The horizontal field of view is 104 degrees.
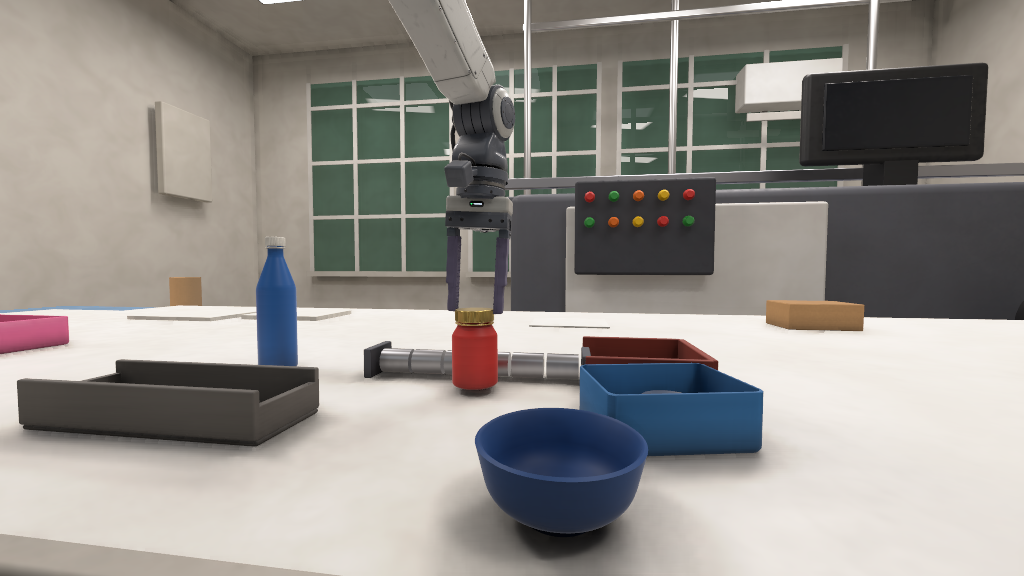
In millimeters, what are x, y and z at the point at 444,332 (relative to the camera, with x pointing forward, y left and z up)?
(1018, 171, -113)

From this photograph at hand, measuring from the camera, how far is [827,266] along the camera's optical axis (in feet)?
7.35

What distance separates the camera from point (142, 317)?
1260 mm

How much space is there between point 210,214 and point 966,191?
6.97 m

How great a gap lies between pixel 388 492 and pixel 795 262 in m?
2.52

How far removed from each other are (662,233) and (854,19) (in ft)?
16.02

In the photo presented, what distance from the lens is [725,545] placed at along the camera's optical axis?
0.23 meters

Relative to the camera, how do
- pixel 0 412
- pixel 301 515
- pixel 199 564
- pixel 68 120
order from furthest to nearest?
1. pixel 68 120
2. pixel 0 412
3. pixel 301 515
4. pixel 199 564

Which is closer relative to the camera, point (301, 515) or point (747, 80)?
point (301, 515)

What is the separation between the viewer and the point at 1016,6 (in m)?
3.69

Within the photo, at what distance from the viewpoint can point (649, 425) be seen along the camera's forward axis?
0.34 metres

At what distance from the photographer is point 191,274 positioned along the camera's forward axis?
16.080 ft

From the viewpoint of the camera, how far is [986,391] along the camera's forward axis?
531 mm

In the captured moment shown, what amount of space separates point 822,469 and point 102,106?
594.1cm

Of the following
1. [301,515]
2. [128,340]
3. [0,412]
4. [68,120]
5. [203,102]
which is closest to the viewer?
[301,515]

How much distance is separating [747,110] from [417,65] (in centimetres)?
421.4

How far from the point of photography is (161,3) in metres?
4.52

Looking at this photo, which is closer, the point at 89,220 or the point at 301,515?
the point at 301,515

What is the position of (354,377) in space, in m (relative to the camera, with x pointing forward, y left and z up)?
(0.594, 0.233, -0.132)

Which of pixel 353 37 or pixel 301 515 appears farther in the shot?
pixel 353 37

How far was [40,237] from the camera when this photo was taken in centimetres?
350.7

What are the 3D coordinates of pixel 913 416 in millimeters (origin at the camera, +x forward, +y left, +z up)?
(439, -439, -140)

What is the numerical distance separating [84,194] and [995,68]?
8799 millimetres
